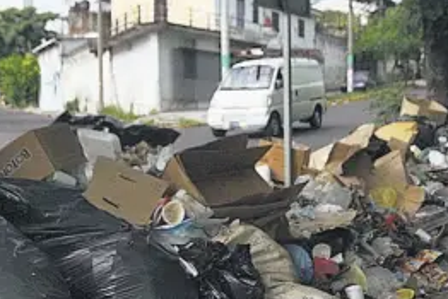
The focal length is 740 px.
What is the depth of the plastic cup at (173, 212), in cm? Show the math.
Edges: (173, 199), (173, 226)
Real size ≈ 13.4 cm
Size in the image = 226 - 199 = 27 px
Depth = focal length · real size / size in the image = 740 · 13.4 / 27 = 367.3 cm
